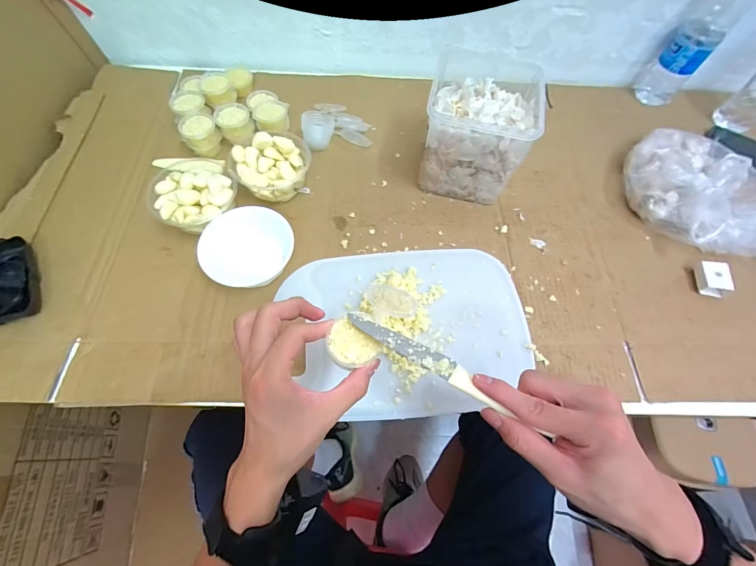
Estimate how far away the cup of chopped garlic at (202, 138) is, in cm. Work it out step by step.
Opposite edges: (199, 113), (199, 156)
Actual span: about 6.6 cm
Apparent span = 156 - 113 = 43 px
Focal length: about 340 px
Depth = focal length * actual span / apparent span = 340 * 6.6 / 43 = 52.2 cm
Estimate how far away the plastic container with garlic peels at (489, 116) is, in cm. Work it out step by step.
Opposite edges: (482, 52), (482, 204)
Actual span: about 21.3 cm
Apparent span = 204 - 52 = 152 px
Depth = focal length * actual span / apparent span = 340 * 21.3 / 152 = 47.6 cm
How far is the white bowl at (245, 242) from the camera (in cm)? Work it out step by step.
Opposite edges: (196, 245), (294, 245)
Actual span: about 12.6 cm
Apparent span = 294 - 196 = 98 px
Depth = focal length * actual span / apparent span = 340 * 12.6 / 98 = 43.7 cm
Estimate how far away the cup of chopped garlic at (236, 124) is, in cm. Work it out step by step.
Opposite edges: (215, 122), (254, 122)
Actual span: about 6.1 cm
Apparent span = 254 - 215 = 39 px
Depth = focal length * actual span / apparent span = 340 * 6.1 / 39 = 53.2 cm
